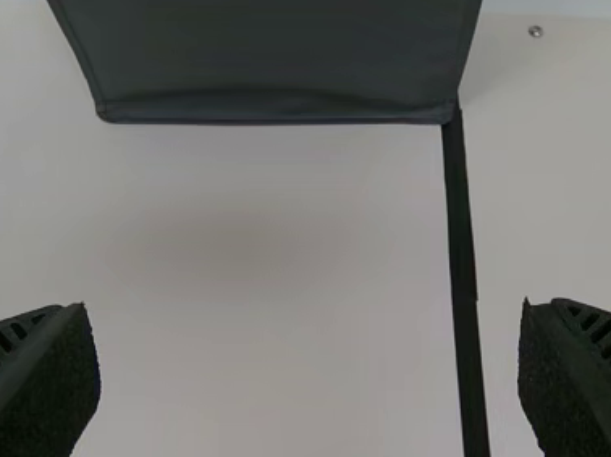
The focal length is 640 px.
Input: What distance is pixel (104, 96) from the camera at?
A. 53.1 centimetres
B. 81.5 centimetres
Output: A.
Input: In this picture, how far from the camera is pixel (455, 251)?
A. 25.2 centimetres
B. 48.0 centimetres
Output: B.
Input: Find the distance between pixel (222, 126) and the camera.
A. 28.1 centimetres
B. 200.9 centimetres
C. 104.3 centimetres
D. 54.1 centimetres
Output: D.
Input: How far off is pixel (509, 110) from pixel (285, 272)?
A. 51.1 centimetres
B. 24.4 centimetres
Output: B.
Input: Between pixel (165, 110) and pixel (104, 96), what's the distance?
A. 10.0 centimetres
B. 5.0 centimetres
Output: B.
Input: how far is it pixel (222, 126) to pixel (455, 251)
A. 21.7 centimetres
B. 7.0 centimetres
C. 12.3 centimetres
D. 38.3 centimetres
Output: A.
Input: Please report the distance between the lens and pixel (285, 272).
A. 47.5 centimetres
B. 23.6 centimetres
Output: A.
